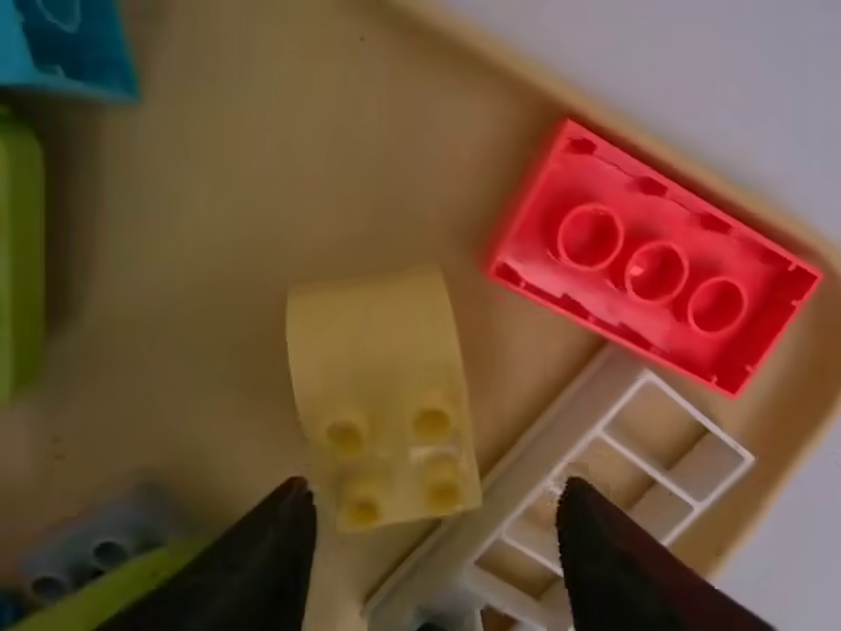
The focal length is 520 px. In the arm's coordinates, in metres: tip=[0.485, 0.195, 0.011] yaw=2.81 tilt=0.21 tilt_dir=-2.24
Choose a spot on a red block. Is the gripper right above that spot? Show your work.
Red block: pixel (652, 258)
Going straight down, the gripper lands at: (431, 481)
Offset right in the image ≈ 0.047 m
Offset up in the image ≈ 0.043 m
Image right, in the arm's axes = (cos(yaw), sin(yaw)) = (cos(2.81), sin(2.81)) = (-0.946, 0.326)
Image up, in the arm's axes = (-sin(yaw), cos(yaw)) = (-0.326, -0.946)
Move = offset right × image right + offset up × image up = 0.047 × (-0.946, 0.326) + 0.043 × (-0.326, -0.946) = (-0.058, -0.025) m
Target = tip + move = (0.485, 0.195) + (-0.058, -0.025) = (0.427, 0.170) m
Length of the move = √((-0.058)² + (-0.025)²) = 0.063 m
Lined up (within 0.02 m)? 0.063 ≥ 0.02, so no
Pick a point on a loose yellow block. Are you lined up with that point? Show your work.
Loose yellow block: pixel (377, 395)
Going straight down, the gripper lands at: (431, 481)
Offset right in the image ≈ -0.010 m
Offset up in the image ≈ 0.019 m
Image right, in the arm's axes = (cos(yaw), sin(yaw)) = (cos(2.81), sin(2.81)) = (-0.946, 0.326)
Image up, in the arm's axes = (-sin(yaw), cos(yaw)) = (-0.326, -0.946)
Move = offset right × image right + offset up × image up = -0.010 × (-0.946, 0.326) + 0.019 × (-0.326, -0.946) = (0.003, -0.021) m
Target = tip + move = (0.485, 0.195) + (0.003, -0.021) = (0.488, 0.174) m
Length of the move = √(0.003² + (-0.021)²) = 0.021 m
Lined up (within 0.02 m)? 0.021 ≥ 0.02, so no
